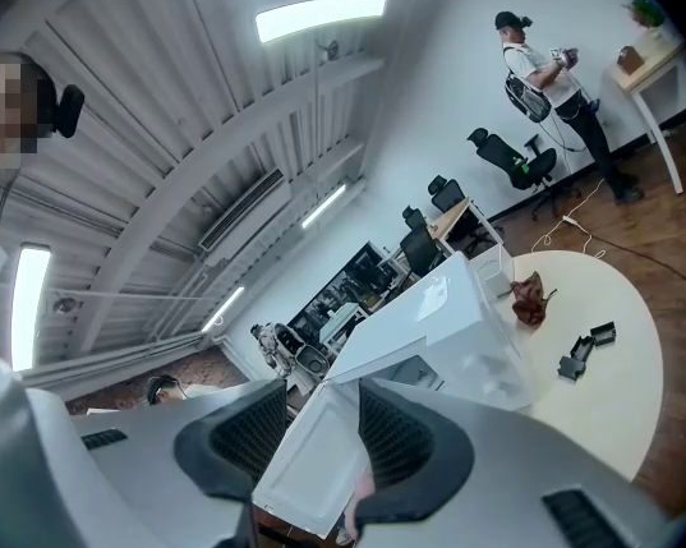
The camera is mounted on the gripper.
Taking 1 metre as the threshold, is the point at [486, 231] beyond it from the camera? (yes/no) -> yes
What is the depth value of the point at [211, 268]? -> The camera is 2.72 metres from the point at [211, 268].
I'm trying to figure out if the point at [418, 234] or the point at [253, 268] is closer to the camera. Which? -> Looks like the point at [418, 234].
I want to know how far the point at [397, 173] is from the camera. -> The point at [397, 173] sits about 3.45 metres away.
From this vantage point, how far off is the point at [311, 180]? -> It's 3.17 metres away.
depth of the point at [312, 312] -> Roughly 4.08 metres from the viewpoint.
